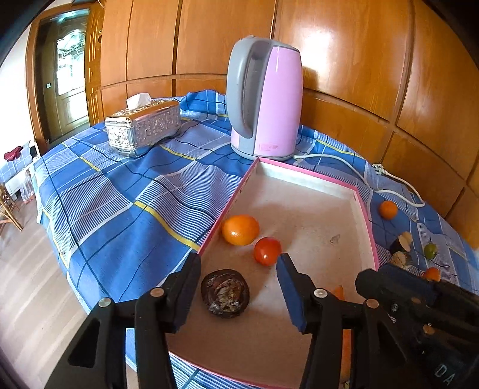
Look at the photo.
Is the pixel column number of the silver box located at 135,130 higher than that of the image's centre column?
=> No.
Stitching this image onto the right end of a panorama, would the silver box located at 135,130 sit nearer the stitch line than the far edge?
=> Yes.
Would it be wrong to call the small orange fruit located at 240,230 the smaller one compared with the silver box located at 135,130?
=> No.
